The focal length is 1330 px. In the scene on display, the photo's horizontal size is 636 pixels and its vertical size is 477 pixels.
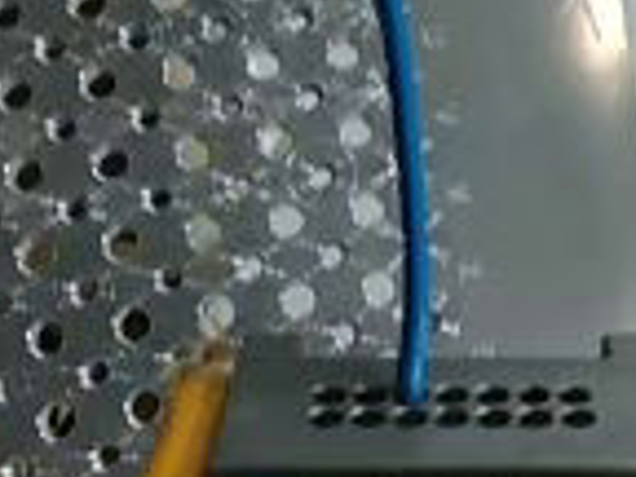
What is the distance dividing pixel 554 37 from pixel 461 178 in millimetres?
43

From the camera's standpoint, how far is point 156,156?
324 millimetres

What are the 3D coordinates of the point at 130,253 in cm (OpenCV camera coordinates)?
(-4.5, 0.4, 32.5)

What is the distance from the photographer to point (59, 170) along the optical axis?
324 mm

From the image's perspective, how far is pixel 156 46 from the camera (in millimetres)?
327

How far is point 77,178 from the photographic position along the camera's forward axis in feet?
1.06

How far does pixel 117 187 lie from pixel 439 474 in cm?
22.5

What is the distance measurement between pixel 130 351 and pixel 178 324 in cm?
1.3

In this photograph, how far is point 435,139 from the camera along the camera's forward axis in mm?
326

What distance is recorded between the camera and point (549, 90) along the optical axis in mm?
328

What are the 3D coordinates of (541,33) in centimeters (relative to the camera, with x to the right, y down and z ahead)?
(5.6, -5.2, 33.0)

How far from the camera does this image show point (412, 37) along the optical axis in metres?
0.33

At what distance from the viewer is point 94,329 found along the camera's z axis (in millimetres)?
320

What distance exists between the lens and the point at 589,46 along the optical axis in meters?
0.33

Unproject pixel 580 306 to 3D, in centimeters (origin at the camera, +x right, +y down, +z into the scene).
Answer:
(6.5, 1.7, 32.3)
